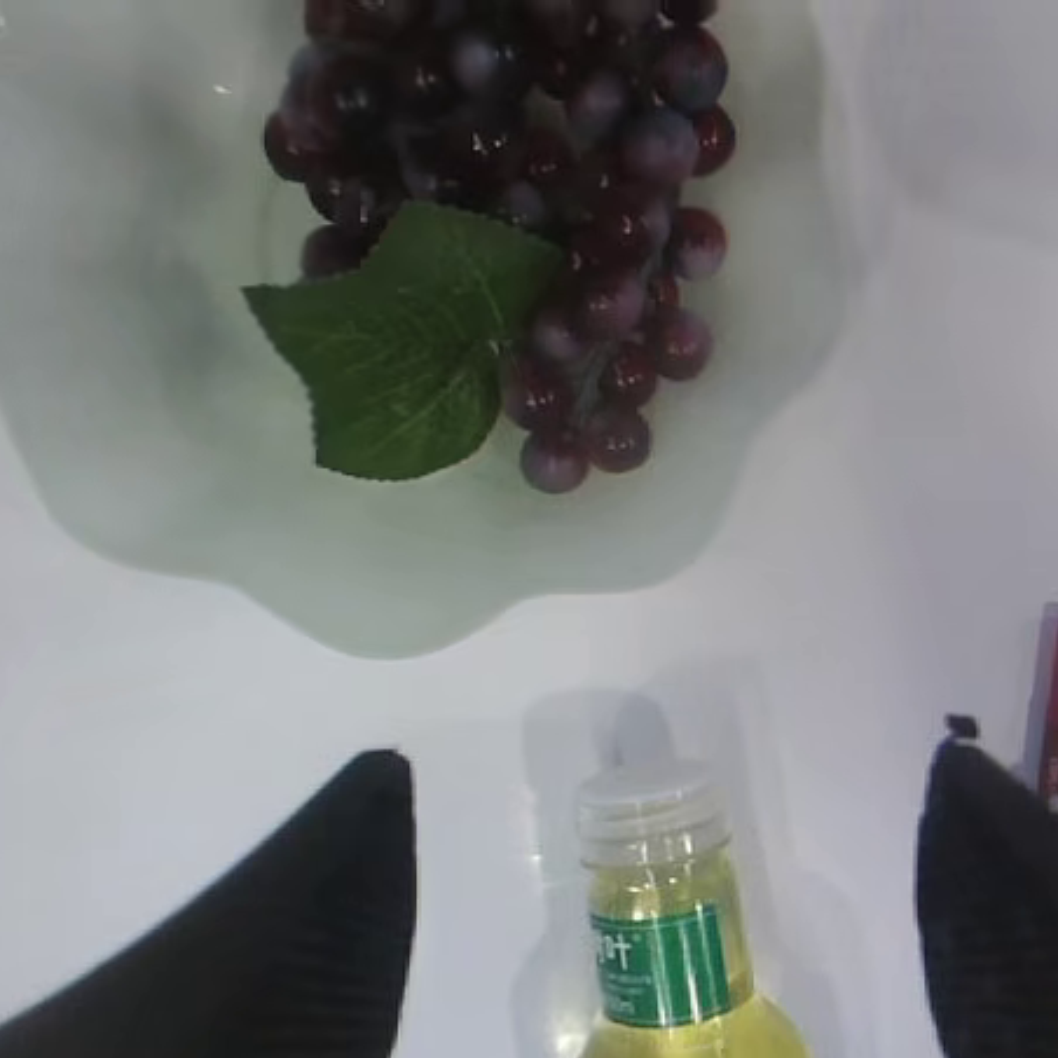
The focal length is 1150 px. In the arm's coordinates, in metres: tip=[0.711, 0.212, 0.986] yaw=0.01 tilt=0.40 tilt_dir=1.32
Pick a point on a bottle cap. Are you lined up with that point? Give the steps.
Bottle cap: at (651, 820)
Where the gripper would land: (576, 648)
Gap right in the image ≈ 0.019 m
Gap up in the image ≈ -0.042 m
Image right, in the arm's axes = (cos(yaw), sin(yaw)) = (cos(0.01), sin(0.01)) = (1.000, 0.010)
Image up, in the arm's axes = (-sin(yaw), cos(yaw)) = (-0.010, 1.000)
Move = gap right × image right + gap up × image up = 0.019 × (1.000, 0.010) + (-0.042) × (-0.010, 1.000) = (0.019, -0.042) m
Goal = tip + move = (0.711, 0.212) + (0.019, -0.042) = (0.730, 0.170) m
Distance to move = √(0.019² + (-0.042)²) = 0.046 m
Lined up (within 0.02 m)? 0.046 ≥ 0.02, so no
